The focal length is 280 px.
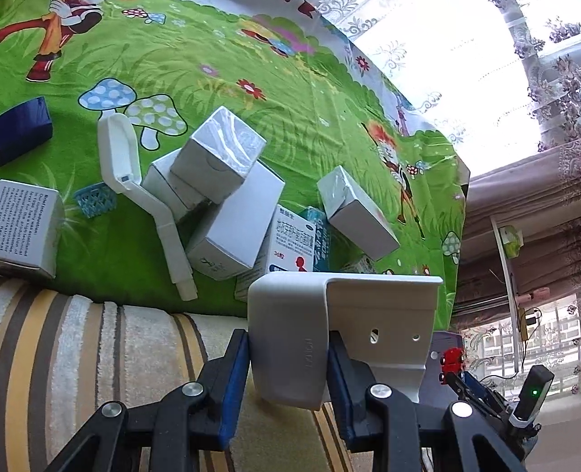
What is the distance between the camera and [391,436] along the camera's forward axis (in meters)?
0.054

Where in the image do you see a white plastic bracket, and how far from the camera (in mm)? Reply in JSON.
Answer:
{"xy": [288, 340], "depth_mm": 103}

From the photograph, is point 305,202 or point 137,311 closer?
point 137,311

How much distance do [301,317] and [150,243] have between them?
0.403ft

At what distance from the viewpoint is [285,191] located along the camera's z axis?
0.904 feet

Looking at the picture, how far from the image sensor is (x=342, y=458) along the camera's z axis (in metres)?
0.113

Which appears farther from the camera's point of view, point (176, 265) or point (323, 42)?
point (323, 42)

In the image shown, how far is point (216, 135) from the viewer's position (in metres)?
0.149

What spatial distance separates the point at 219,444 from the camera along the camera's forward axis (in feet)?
0.188

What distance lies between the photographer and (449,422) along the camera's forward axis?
57mm

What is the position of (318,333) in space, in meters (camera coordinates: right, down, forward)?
(0.011, 0.037, 0.100)

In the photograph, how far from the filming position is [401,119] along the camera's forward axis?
65.0cm

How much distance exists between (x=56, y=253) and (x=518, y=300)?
1.424 m

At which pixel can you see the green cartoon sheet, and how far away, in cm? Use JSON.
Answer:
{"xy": [199, 65], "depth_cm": 26.1}

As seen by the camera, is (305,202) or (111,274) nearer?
(111,274)

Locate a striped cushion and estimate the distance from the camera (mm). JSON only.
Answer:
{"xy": [64, 380], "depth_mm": 71}

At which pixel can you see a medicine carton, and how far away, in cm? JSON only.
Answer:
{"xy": [289, 241], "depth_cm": 19.9}

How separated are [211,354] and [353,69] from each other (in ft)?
2.136

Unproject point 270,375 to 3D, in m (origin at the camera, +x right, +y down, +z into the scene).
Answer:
(-0.008, 0.058, 0.106)

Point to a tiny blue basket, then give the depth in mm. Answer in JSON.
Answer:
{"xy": [95, 198], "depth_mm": 143}

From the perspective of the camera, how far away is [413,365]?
10.8cm

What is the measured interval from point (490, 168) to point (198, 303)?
3.990 feet

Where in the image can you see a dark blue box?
[20, 129]
